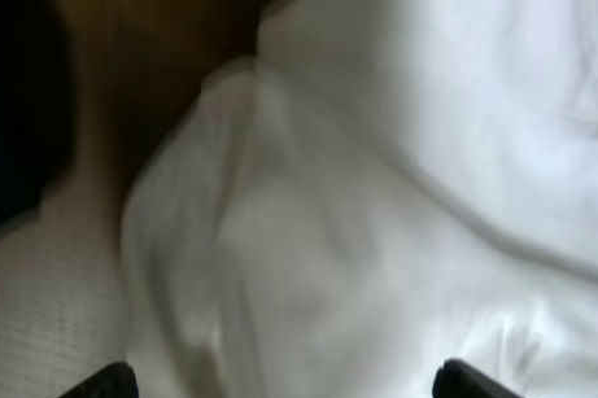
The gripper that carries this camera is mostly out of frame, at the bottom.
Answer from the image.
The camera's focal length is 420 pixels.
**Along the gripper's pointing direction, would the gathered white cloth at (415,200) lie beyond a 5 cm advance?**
yes

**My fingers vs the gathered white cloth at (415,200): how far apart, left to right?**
6 cm to the right

